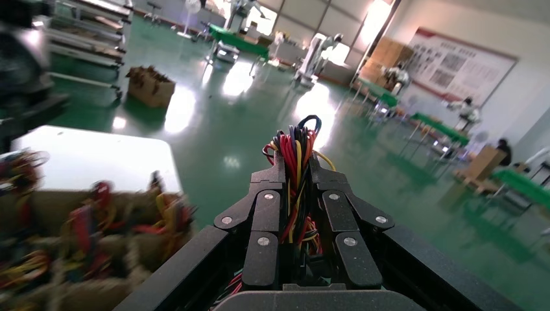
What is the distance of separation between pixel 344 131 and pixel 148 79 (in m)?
3.57

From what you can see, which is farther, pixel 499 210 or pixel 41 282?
pixel 499 210

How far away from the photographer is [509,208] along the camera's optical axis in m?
5.73

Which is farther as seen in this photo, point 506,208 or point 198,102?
point 506,208

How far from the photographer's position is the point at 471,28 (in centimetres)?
734.1

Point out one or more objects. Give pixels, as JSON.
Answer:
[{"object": "wires", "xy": [295, 146]}]

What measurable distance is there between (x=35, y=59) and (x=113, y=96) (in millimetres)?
2944

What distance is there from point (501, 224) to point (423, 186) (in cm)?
150.9

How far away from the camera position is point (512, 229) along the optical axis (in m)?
4.79

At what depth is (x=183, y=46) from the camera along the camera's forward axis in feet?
18.24

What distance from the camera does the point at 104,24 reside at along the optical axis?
317.6 centimetres

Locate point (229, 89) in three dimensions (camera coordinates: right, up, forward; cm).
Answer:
(-78.4, 111.9, 459.5)

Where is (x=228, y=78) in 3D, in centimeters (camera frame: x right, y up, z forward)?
(-87.3, 143.7, 504.3)

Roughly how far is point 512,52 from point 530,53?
1.149ft

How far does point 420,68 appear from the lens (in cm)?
844.4

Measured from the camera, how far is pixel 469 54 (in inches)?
290.33

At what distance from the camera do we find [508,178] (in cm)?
558.8

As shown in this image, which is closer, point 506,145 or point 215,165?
point 215,165
